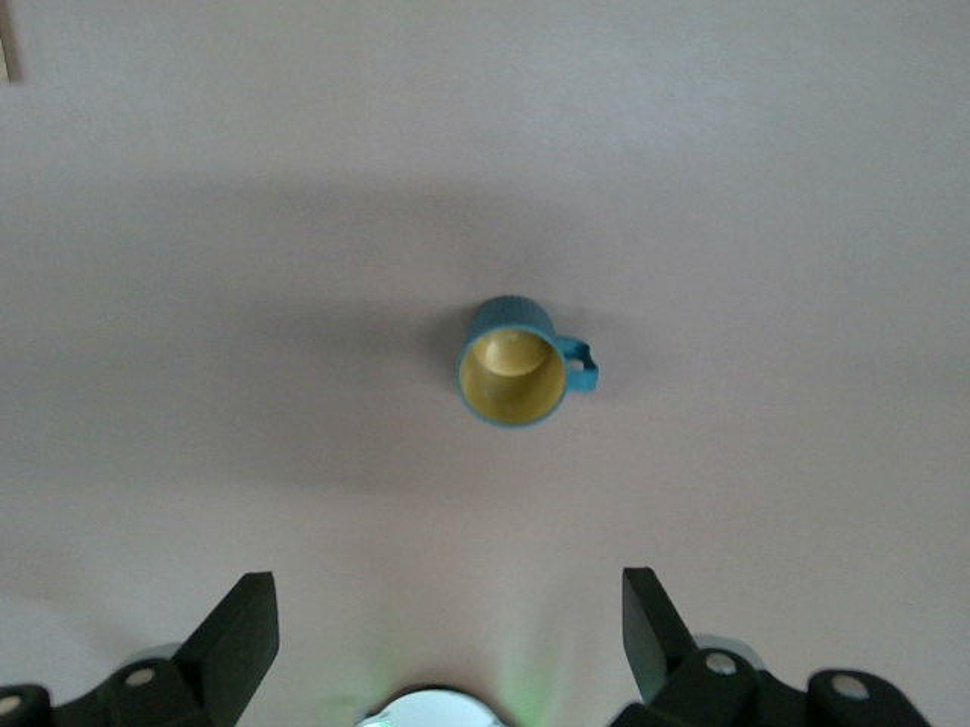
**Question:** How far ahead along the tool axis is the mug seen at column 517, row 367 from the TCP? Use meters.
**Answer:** 0.359 meters

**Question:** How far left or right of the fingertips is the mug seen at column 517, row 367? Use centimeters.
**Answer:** 4.0 centimeters right

